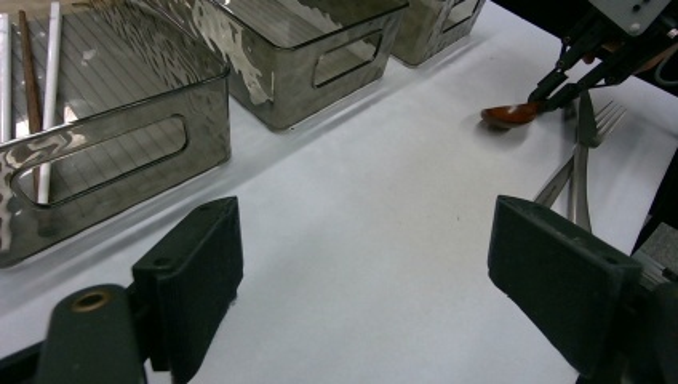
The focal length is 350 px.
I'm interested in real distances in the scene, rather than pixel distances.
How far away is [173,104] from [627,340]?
0.20 metres

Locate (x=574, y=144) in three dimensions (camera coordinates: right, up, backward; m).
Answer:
(0.246, 0.048, -0.356)

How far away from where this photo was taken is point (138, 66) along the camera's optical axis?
299 millimetres

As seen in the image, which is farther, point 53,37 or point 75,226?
point 53,37

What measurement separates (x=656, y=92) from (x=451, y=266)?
459mm

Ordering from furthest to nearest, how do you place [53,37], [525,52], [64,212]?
1. [525,52]
2. [53,37]
3. [64,212]

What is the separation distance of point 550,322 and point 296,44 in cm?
35.4

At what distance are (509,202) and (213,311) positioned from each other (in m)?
0.08

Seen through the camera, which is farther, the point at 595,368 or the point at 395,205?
the point at 395,205

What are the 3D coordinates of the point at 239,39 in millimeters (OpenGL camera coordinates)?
(-70, 109, -246)

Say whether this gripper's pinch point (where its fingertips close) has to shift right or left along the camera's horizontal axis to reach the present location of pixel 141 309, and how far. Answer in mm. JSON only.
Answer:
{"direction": "left", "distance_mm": 47}

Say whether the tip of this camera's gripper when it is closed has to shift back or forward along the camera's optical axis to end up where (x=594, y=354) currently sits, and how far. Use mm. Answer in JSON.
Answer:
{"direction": "back", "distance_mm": 46}

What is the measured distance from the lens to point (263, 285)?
0.678 ft

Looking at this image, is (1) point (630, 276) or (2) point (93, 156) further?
(2) point (93, 156)

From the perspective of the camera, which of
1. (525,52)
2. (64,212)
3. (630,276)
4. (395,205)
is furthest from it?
(525,52)

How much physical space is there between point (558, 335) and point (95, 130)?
0.647ft

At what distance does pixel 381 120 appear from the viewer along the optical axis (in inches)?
12.53

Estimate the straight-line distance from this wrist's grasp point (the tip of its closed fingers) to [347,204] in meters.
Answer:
0.14

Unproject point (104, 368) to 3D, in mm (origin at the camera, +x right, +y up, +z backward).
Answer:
(-32, -24, -47)

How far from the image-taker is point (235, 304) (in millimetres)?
197

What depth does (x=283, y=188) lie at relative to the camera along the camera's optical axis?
252mm

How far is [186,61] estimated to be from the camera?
0.783 ft

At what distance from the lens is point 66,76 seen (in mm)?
276

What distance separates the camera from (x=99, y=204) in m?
0.20

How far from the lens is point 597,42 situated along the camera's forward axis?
31.5 centimetres

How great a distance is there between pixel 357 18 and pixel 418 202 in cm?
20.4

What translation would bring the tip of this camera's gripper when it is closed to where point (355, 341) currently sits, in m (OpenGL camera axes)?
(0.000, -0.079, -0.085)
